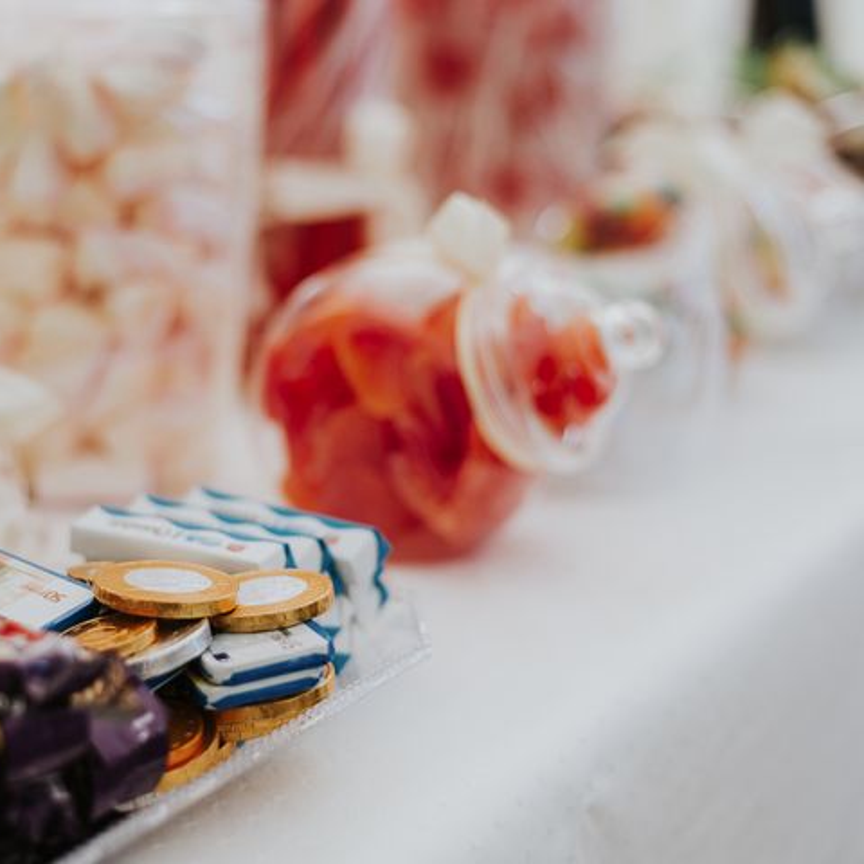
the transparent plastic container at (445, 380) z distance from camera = 28.1 inches.
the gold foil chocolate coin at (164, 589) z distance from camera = 22.3 inches.
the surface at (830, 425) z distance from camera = 37.0 inches.
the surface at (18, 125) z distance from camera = 28.6 inches.
